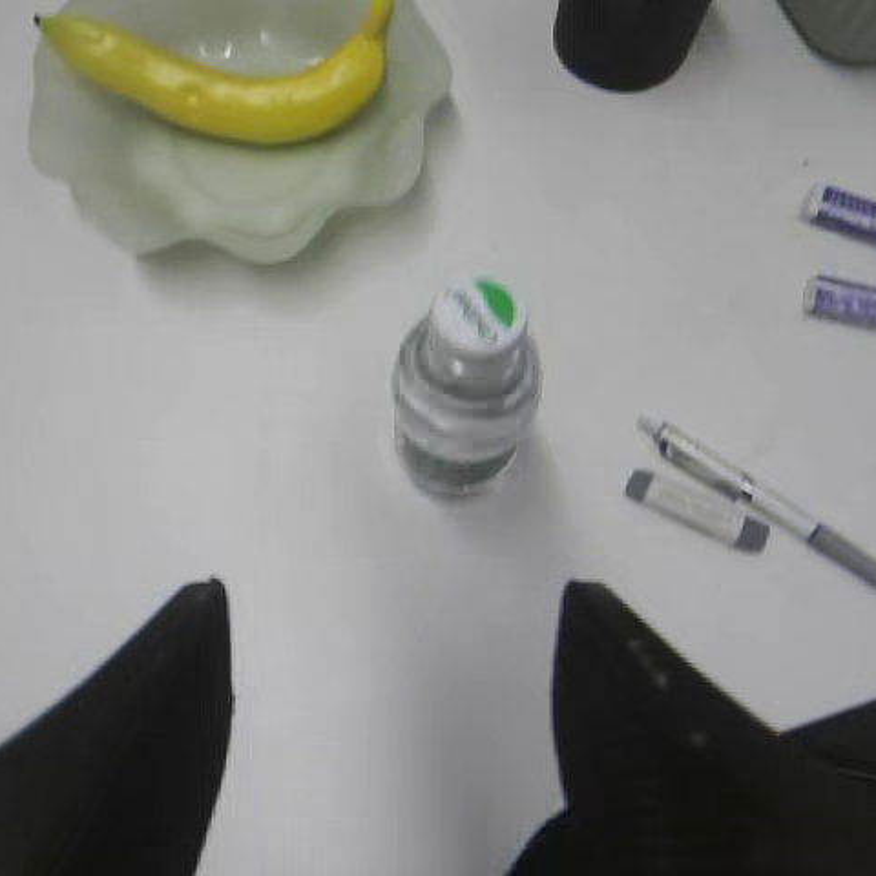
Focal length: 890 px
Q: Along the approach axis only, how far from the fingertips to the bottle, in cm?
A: Looks like 19.6 centimeters.
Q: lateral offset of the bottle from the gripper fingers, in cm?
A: Close to 2.9 centimeters right.
